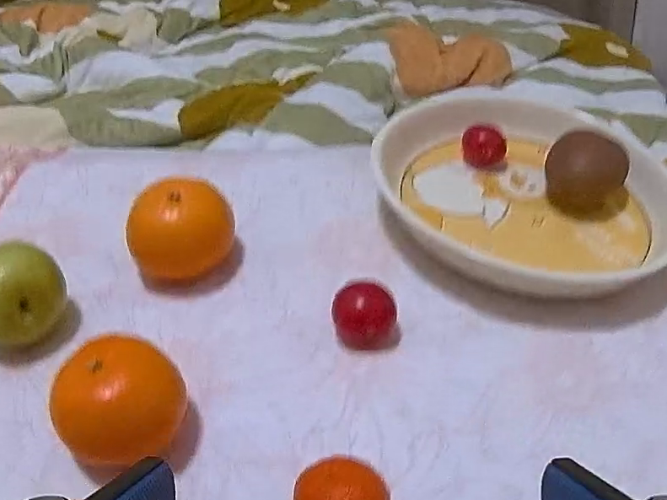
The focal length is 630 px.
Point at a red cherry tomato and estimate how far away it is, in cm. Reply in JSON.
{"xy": [366, 309], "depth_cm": 29.3}
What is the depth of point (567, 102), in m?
0.875
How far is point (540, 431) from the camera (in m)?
0.272
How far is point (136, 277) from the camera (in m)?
0.335
